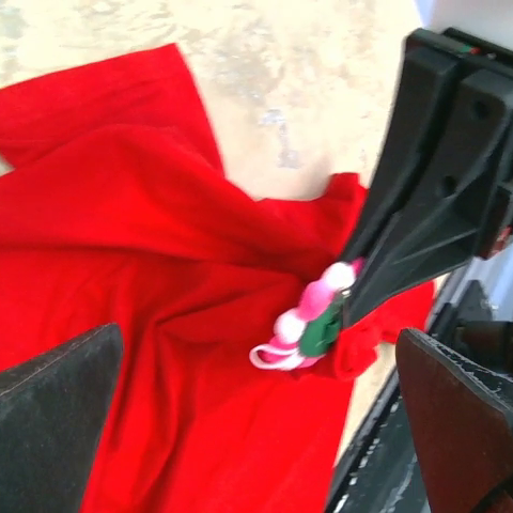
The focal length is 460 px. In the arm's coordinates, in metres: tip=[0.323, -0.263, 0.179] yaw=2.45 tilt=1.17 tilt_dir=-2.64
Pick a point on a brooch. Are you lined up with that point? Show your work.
Brooch: pixel (308, 321)
Going straight down, the gripper lands at: (80, 339)
Offset right in the image: about 0.056 m
Offset up in the image: about 0.008 m
Image right, in the arm's axes = (cos(yaw), sin(yaw)) = (cos(2.45), sin(2.45)) = (-0.770, 0.638)
Image up, in the arm's axes = (-sin(yaw), cos(yaw)) = (-0.638, -0.770)
Move = offset right * image right + offset up * image up = 0.056 * (-0.770, 0.638) + 0.008 * (-0.638, -0.770) = (-0.048, 0.030) m
Goal = tip + move = (0.323, -0.263) + (-0.048, 0.030) = (0.275, -0.233) m
Length of the move = sqrt((-0.048)^2 + 0.030^2) = 0.057 m
Lined up (within 0.02 m)? 0.057 >= 0.02, so no
